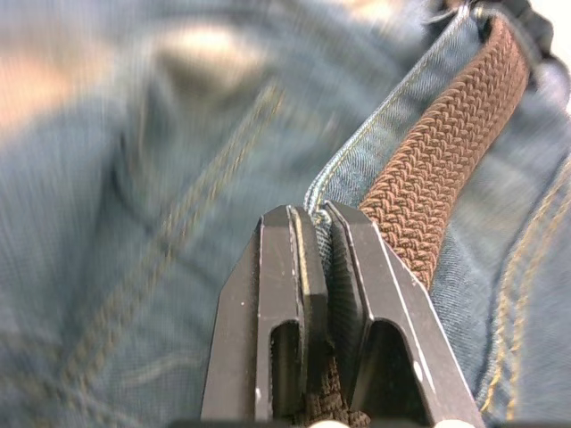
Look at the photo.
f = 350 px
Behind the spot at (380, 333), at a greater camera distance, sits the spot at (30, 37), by 8 cm.
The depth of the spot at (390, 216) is 10 cm.
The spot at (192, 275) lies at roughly 10 cm from the camera.
